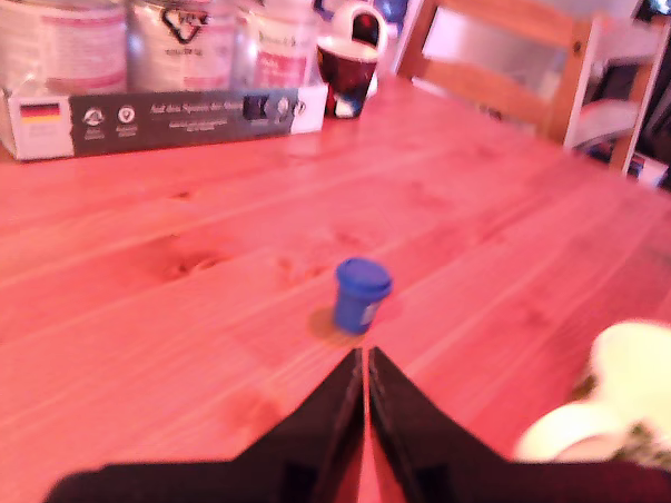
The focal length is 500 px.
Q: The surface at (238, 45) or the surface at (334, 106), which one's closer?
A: the surface at (238, 45)
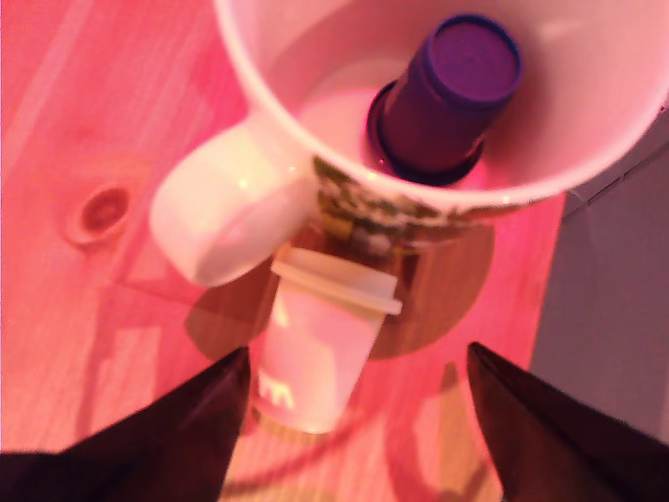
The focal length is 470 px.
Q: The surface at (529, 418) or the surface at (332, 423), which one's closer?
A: the surface at (529, 418)
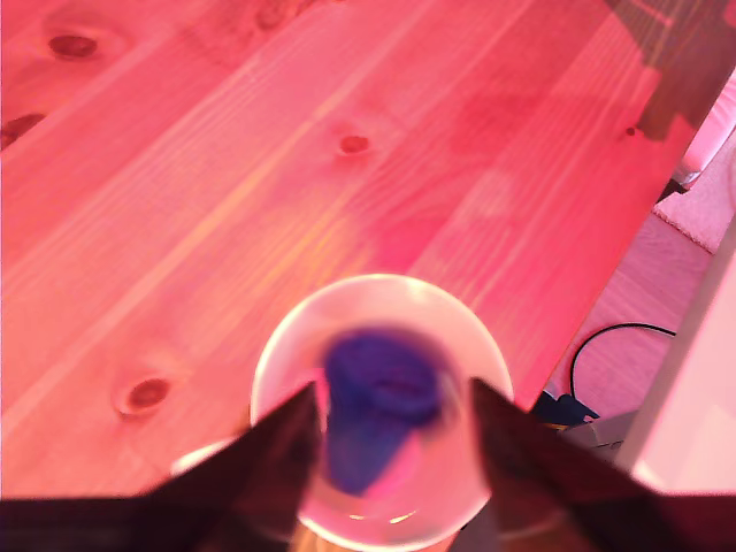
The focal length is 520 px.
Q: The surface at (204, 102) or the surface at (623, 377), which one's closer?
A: the surface at (204, 102)
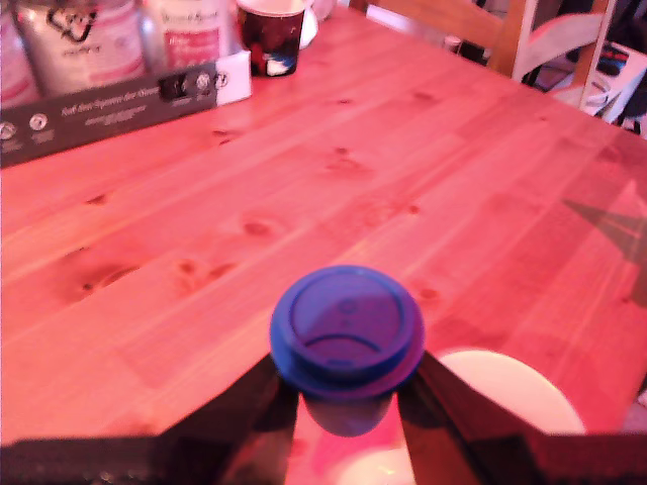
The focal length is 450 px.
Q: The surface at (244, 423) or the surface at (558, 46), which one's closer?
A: the surface at (244, 423)
